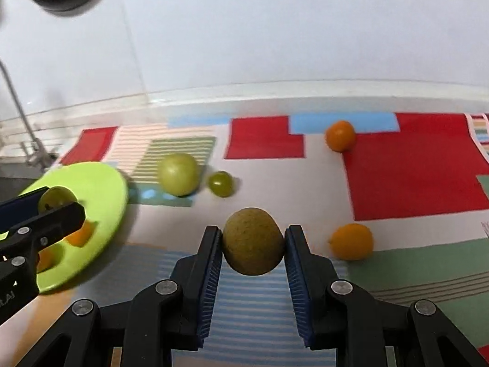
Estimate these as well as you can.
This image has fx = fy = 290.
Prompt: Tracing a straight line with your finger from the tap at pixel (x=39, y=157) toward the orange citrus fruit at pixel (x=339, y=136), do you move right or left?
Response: Right

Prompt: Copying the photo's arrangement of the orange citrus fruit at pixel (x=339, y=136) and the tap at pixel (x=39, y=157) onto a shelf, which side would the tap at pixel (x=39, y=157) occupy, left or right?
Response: Left

